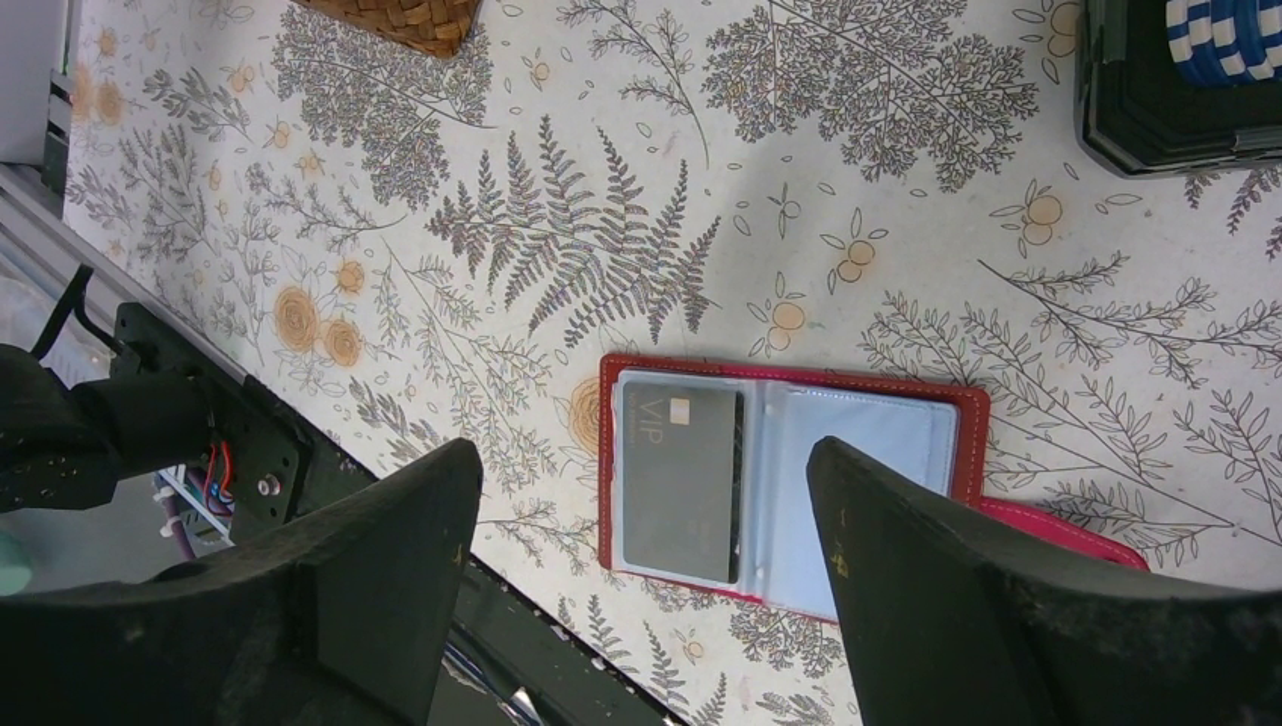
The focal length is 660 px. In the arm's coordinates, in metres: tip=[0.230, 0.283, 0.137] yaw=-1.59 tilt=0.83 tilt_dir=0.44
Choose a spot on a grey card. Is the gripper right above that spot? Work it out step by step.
Grey card: at (679, 419)
Spot straight below the gripper: (789, 371)
Error right in the picture ≈ -0.045 m
Error up in the picture ≈ -0.022 m
Picture right, in the arm's axes = (cos(yaw), sin(yaw)) = (cos(-1.59), sin(-1.59)) = (-0.019, -1.000)
Picture up, in the arm's axes = (-sin(yaw), cos(yaw)) = (1.000, -0.019)
Move = error right · picture right + error up · picture up = -0.045 · (-0.019, -1.000) + (-0.022) · (1.000, -0.019) = (-0.021, 0.045) m
Goal = tip + move = (0.230, 0.283) + (-0.021, 0.045) = (0.209, 0.328) m
Distance to move = √((-0.021)² + 0.045²) = 0.050 m
Lined up (within 0.02 m)? 0.050 ≥ 0.02, so no
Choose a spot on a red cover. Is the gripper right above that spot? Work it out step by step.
Red cover: at (968, 400)
Spot straight below the gripper: (789, 371)
Error right in the picture ≈ 0.065 m
Error up in the picture ≈ -0.006 m
Picture right, in the arm's axes = (cos(yaw), sin(yaw)) = (cos(-1.59), sin(-1.59)) = (-0.019, -1.000)
Picture up, in the arm's axes = (-sin(yaw), cos(yaw)) = (1.000, -0.019)
Move = error right · picture right + error up · picture up = 0.065 · (-0.019, -1.000) + (-0.006) · (1.000, -0.019) = (-0.007, -0.065) m
Goal = tip + move = (0.230, 0.283) + (-0.007, -0.065) = (0.223, 0.218) m
Distance to move = √((-0.007)² + (-0.065)²) = 0.065 m
Lined up (within 0.02 m)? 0.065 ≥ 0.02, so no
